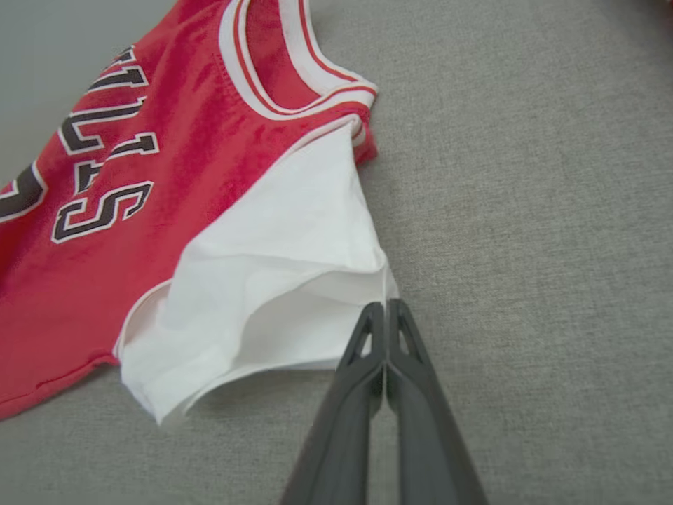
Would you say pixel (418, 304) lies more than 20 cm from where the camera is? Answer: No.
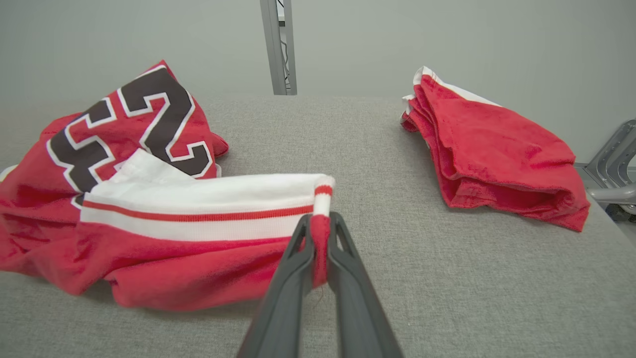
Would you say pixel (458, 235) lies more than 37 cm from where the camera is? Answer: No.
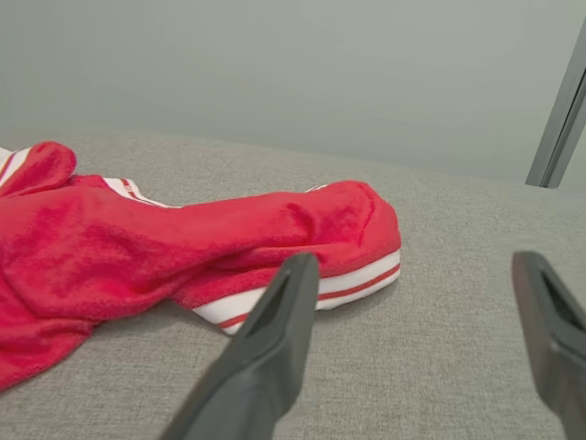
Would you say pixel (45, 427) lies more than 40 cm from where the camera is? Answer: No.
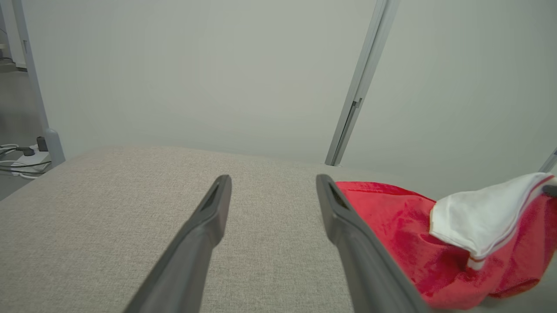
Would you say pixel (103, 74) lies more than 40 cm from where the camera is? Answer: Yes.
